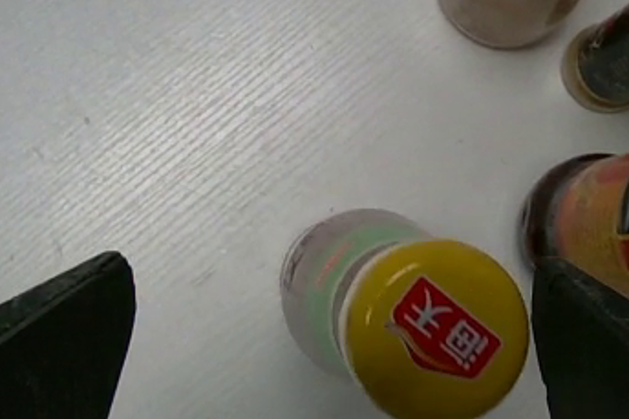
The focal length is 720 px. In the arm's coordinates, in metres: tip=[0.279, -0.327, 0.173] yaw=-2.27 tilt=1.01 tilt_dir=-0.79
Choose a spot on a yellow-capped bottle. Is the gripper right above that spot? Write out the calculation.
Yellow-capped bottle: at (408, 311)
Going straight down, the gripper lands at: (329, 270)
Gap right in the image ≈ 0.011 m
Gap up in the image ≈ -0.007 m
Image right, in the arm's axes = (cos(yaw), sin(yaw)) = (cos(-2.27), sin(-2.27)) = (-0.644, -0.765)
Image up, in the arm's axes = (-sin(yaw), cos(yaw)) = (0.765, -0.644)
Move = gap right · image right + gap up · image up = 0.011 · (-0.644, -0.765) + (-0.007) · (0.765, -0.644) = (-0.012, -0.004) m
Goal = tip + move = (0.279, -0.327) + (-0.012, -0.004) = (0.267, -0.331) m
Length of the move = √((-0.012)² + (-0.004)²) = 0.013 m
Lined up (within 0.02 m)? 0.013 < 0.02, so yes
